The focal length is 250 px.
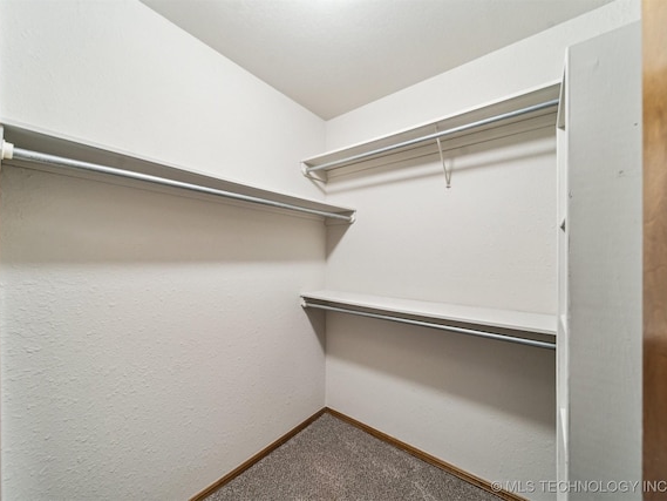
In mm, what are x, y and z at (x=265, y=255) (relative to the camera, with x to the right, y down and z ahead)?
(-416, 29, 1515)

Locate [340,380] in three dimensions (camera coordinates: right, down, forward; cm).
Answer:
(5, 95, 182)

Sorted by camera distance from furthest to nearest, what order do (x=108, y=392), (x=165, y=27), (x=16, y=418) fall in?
(x=165, y=27)
(x=108, y=392)
(x=16, y=418)

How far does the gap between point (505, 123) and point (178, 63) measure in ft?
5.18

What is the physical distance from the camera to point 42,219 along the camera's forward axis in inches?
32.6

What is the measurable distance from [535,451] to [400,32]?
205 centimetres

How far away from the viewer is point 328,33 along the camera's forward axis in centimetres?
119

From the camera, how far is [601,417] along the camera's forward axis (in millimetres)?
633

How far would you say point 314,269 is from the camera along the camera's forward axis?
1.85 metres

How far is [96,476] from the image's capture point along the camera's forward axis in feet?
3.05

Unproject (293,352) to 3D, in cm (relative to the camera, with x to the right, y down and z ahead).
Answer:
(-27, 68, 167)

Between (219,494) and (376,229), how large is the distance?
167 centimetres

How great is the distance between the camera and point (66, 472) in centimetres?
87

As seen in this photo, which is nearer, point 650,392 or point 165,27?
point 650,392

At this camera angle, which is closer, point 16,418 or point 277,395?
point 16,418

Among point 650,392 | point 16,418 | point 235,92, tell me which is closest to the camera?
point 650,392

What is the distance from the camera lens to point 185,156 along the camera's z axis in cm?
118

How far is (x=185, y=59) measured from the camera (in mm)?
1184

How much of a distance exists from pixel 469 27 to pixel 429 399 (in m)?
1.91

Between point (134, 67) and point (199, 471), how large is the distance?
6.09ft

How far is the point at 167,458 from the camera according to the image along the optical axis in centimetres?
111

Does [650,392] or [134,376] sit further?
[134,376]

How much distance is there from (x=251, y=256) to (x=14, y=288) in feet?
2.81
